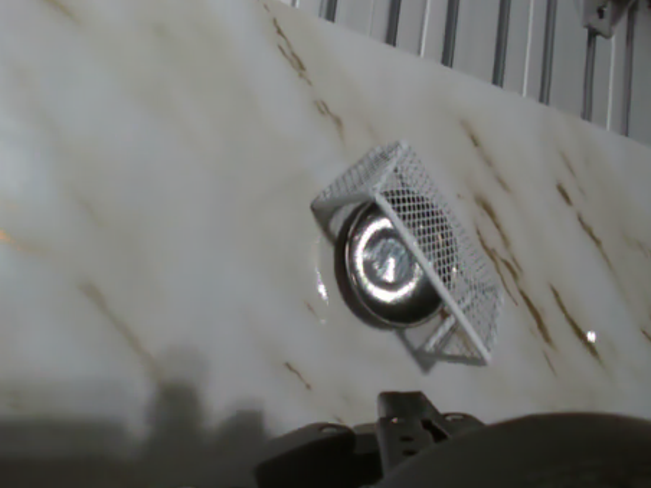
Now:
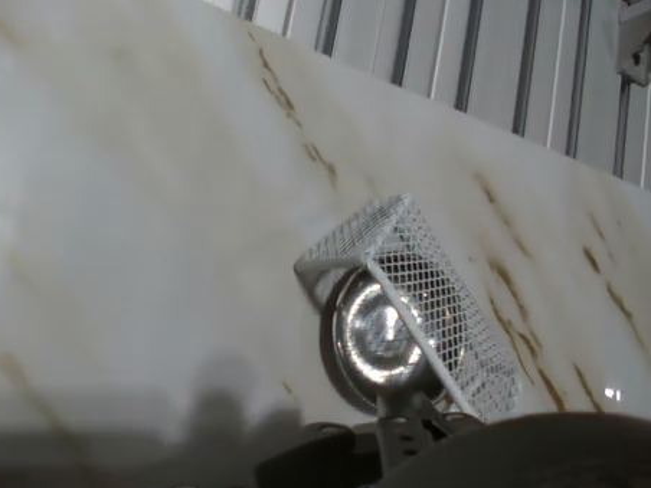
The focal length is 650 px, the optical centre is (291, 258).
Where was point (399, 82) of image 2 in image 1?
[393, 43]
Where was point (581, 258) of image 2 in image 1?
[554, 192]
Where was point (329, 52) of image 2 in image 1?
[332, 17]
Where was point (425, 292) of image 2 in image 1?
[422, 222]
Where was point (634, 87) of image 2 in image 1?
[599, 38]
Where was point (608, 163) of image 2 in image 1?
[577, 107]
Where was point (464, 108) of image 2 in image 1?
[450, 62]
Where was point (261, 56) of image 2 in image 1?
[275, 25]
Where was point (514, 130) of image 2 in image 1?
[494, 80]
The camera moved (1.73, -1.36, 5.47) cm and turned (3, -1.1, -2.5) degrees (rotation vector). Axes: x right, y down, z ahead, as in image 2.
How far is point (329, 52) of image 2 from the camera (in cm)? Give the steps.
In image 1: (332, 17)
Lens distortion: small
Without the rotation = (332, 17) rotated by (-3, 1.1, 2.5) degrees = (353, 57)
Parallax in x = 353 - 329 = 24 px
Pixels from centre = 353 - 291 = 62 px
Depth = (focal length * move right - pixels from centre * move ahead) / parallax = (650 * 1.73 - 62 * 5.47) / 24 = (1124.5 - 339.14) / 24 = 785.36 / 24 = 32.7 cm
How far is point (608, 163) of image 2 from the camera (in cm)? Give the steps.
In image 1: (577, 107)
Lens distortion: small
Without the rotation = (577, 107) rotated by (-3, 1.1, 2.5) degrees = (595, 154)
Parallax in x = 595 - 608 = -13 px
Pixels from centre = 595 - 291 = 304 px
Depth = (focal length * move right - pixels from centre * move ahead) / parallax = (650 * 1.73 - 304 * 5.47) / (-13) = (1124.5 - 1662.88) / (-13) = -538.38 / (-13) = 41.4 cm
